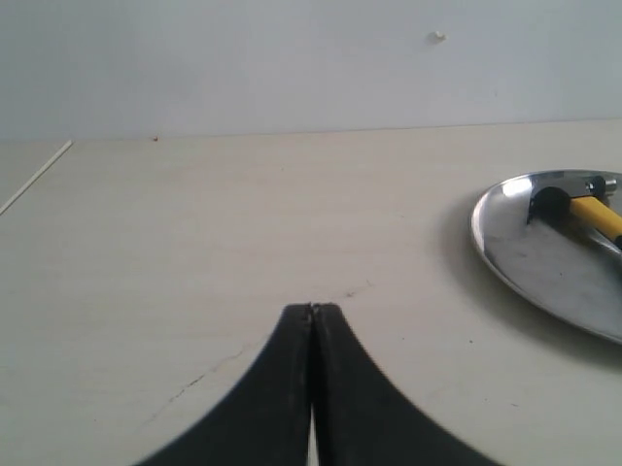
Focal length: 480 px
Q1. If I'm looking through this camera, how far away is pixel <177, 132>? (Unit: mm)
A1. The depth is 695 millimetres.

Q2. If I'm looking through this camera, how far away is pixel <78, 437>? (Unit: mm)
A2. The depth is 303 millimetres.

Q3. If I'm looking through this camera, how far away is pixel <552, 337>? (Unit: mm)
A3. The depth is 348 millimetres.

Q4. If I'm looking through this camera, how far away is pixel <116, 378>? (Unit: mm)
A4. The depth is 341 millimetres.

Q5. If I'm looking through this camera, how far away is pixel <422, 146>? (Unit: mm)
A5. The depth is 634 millimetres.

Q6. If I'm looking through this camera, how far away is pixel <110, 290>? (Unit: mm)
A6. The depth is 420 millimetres.

